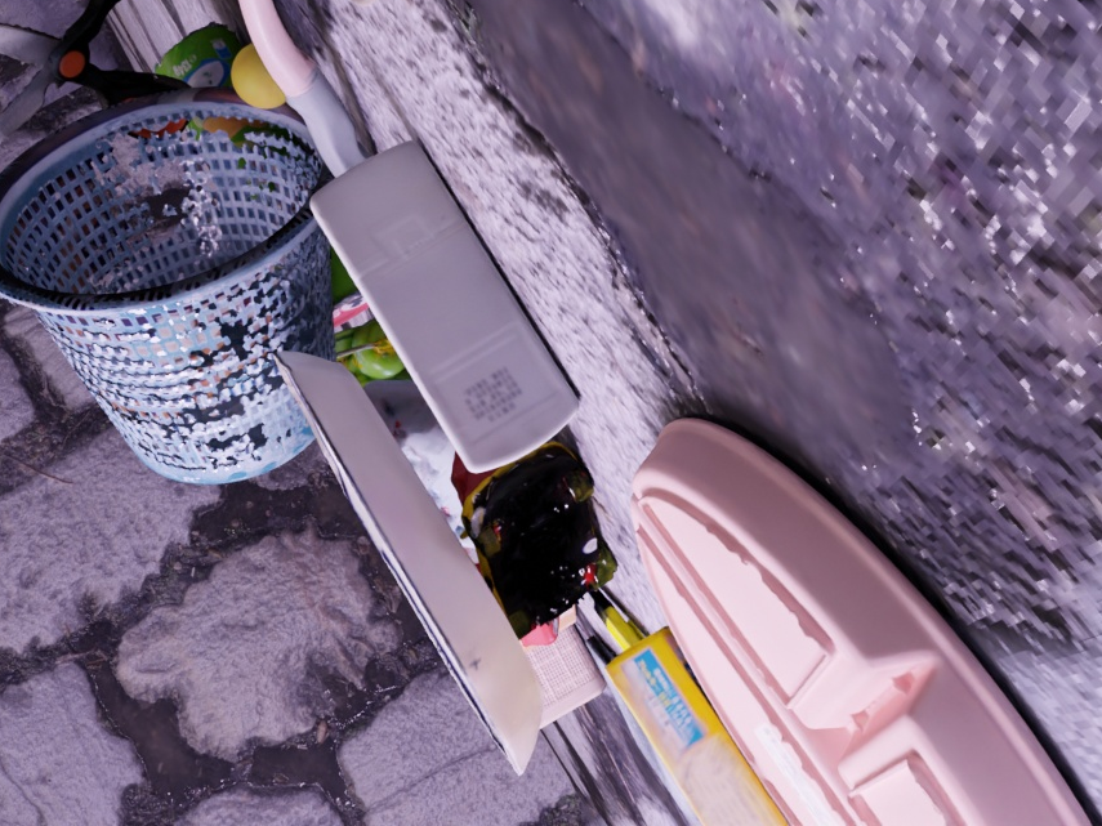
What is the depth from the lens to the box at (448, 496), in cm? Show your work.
Opposite edges: (385, 380), (552, 643)
Physical size parallel to the image plane ≈ 19.6 cm
Size in pixels = √((552 - 385)² + (643 - 380)²) = 312 px
Focal length ≈ 1180 px
Depth = focal length · physical size / size in pixels = 1180 · 19.6 / 312 = 74.1 cm
